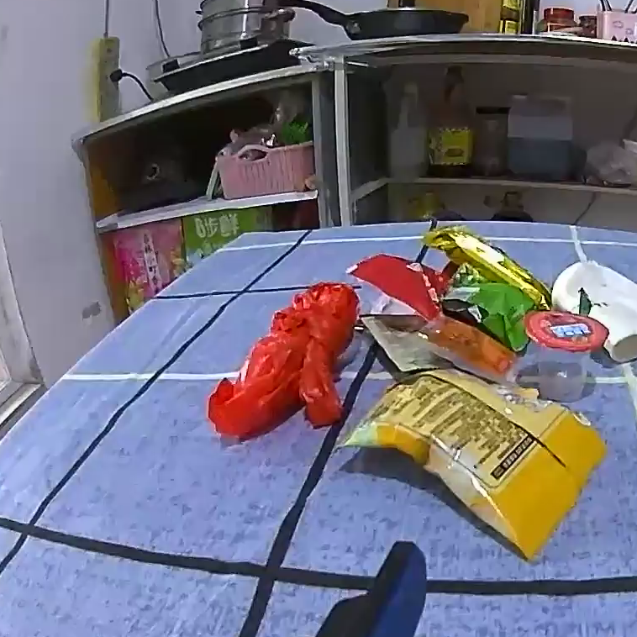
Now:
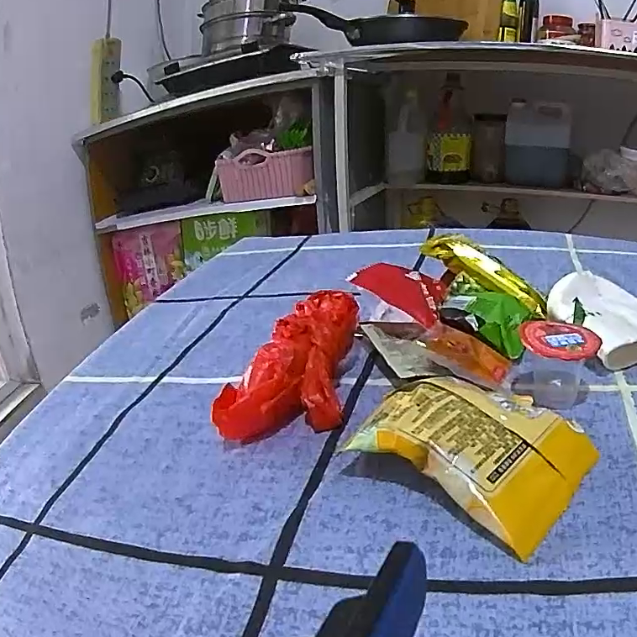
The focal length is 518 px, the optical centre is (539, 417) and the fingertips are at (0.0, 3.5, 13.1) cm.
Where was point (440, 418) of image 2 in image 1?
[442, 411]
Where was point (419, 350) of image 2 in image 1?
[421, 343]
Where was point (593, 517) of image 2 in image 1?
[601, 513]
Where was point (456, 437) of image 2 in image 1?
[459, 431]
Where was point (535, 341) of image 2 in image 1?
[540, 332]
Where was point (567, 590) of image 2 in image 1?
[575, 590]
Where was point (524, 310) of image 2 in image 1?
[528, 301]
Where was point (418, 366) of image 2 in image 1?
[420, 359]
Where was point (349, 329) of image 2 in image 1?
[348, 322]
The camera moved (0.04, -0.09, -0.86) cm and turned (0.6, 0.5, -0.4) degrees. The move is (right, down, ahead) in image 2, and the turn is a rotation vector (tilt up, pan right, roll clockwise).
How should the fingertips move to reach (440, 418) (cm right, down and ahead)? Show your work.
Match in image 1: (442, 411)
Lens distortion: small
Without the rotation = (442, 411) rotated by (-0.6, -0.5, 0.4) degrees = (437, 416)
Parallax in x = 437 − 440 = -3 px, too small to triangulate
Depth by eye ≈ 23.0 cm
Right of the camera = (x − centre x) × depth / focal length = (440 − 539) × 23.0 / 518 = -4.4 cm
Down from the camera = (y − centre y) × depth / focal length = (418 − 417) × 23.0 / 518 = 0.0 cm
Offset = (right, down, depth) − fingertips = (-4.4, 0.0, 23.0) − (0.0, 3.5, 13.1) = (-4.4, -3.5, 9.9) cm
Is that point where the fingertips would close? no
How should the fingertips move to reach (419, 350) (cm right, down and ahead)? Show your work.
Match in image 1: (421, 343)
Lens distortion: small
Without the rotation = (421, 343) rotated by (-0.6, -0.5, 0.4) degrees = (417, 348)
Parallax in x = 417 − 419 = -2 px, too small to triangulate
Depth by eye ≈ 30.4 cm
Right of the camera ≈ -7.2 cm
Down from the camera ≈ -4.0 cm
Offset = (right, down, depth) − fingertips = (-7.2, -4.0, 30.4) − (0.0, 3.5, 13.1) = (-7.2, -7.5, 17.3) cm
Is that point where the fingertips would close? no
